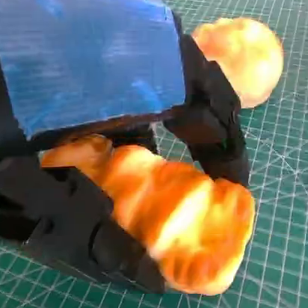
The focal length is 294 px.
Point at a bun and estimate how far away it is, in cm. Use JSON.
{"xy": [241, 58], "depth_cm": 19.9}
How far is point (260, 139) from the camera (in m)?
0.21
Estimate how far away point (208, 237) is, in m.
0.13
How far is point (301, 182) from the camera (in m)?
0.19
